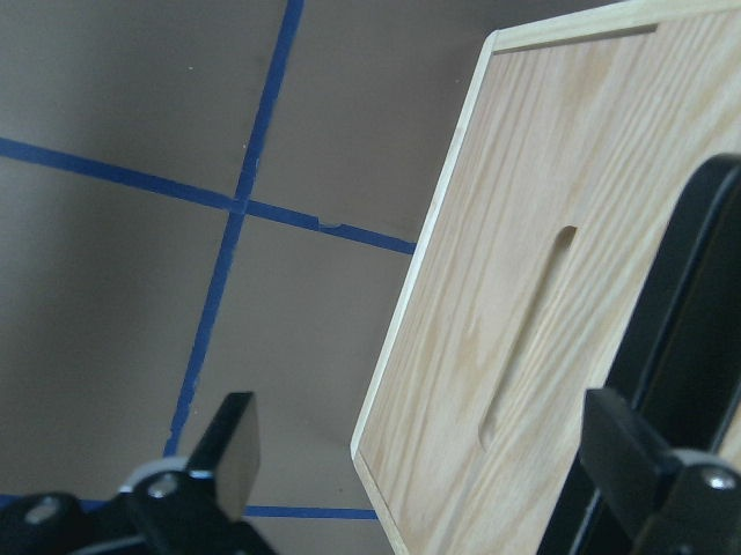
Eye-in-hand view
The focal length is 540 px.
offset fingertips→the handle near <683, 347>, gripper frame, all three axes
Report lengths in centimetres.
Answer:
Right: 7.4 centimeters, up: 1.9 centimeters and back: 0.1 centimeters.
